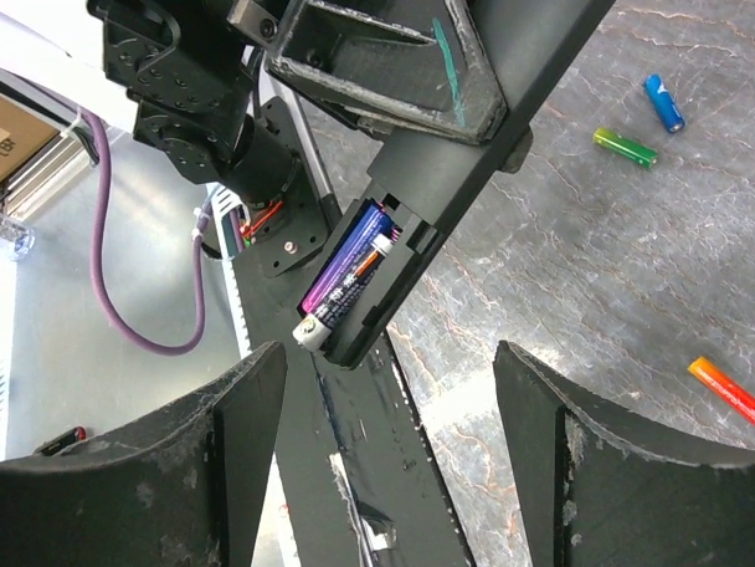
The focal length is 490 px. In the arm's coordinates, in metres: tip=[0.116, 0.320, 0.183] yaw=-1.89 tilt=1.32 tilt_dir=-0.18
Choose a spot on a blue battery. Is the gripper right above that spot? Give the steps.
Blue battery: pixel (666, 108)
Going straight down, the gripper lands at: (520, 421)
Offset right in the picture: about 0.115 m
Offset up in the picture: about 0.180 m
Picture right, in the arm's axes = (cos(yaw), sin(yaw)) = (cos(-1.89), sin(-1.89)) = (-0.314, -0.949)
Picture up, in the arm's axes = (-sin(yaw), cos(yaw)) = (0.949, -0.314)
Move = offset right * picture right + offset up * picture up = 0.115 * (-0.314, -0.949) + 0.180 * (0.949, -0.314) = (0.135, -0.166) m
Goal = tip + move = (0.116, 0.320) + (0.135, -0.166) = (0.251, 0.154) m
Distance to move = sqrt(0.135^2 + (-0.166)^2) = 0.214 m
Lined up (within 0.02 m)? 0.214 >= 0.02, so no
